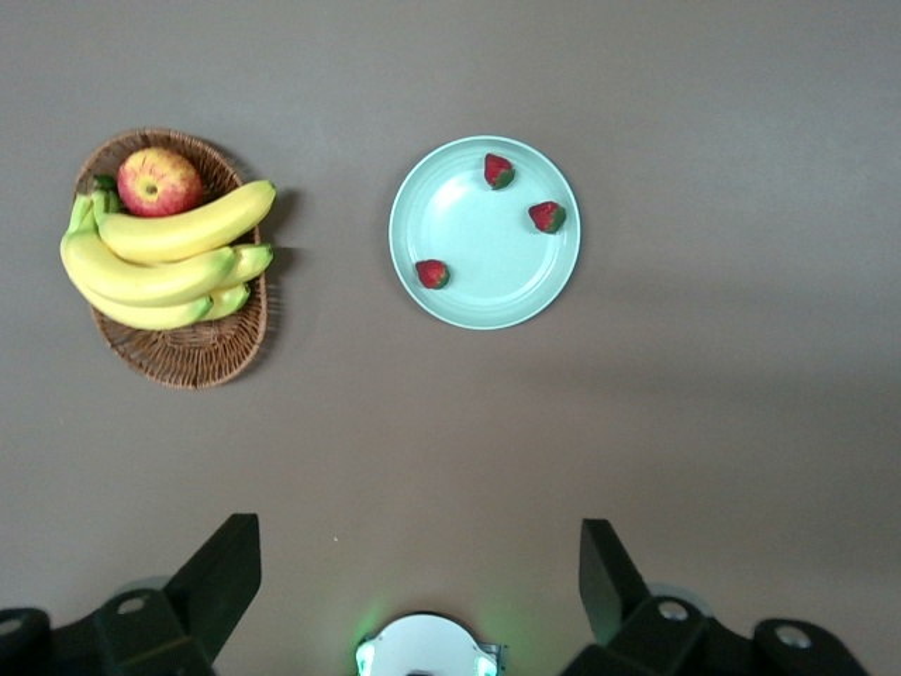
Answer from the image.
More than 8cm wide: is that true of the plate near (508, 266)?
yep
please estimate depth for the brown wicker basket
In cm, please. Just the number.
63.3
